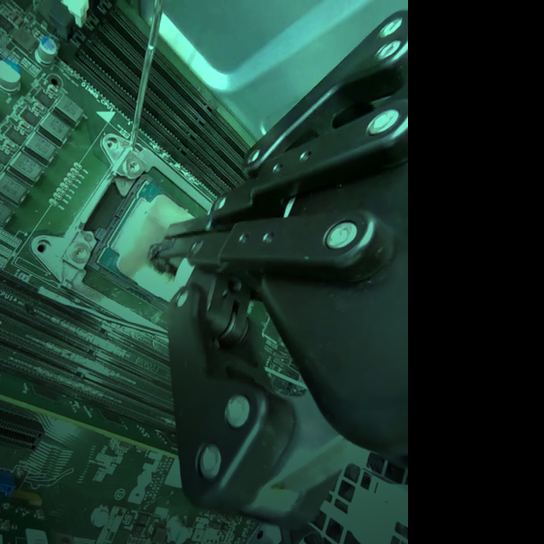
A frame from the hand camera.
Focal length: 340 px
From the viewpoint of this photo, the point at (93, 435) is 15.1 cm away.
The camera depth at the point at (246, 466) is 6.5 cm.
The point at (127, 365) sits 15.7 cm from the camera.
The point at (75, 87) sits 14.4 cm from the camera.
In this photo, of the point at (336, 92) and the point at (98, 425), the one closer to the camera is the point at (336, 92).
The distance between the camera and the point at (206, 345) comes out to 9.5 cm.
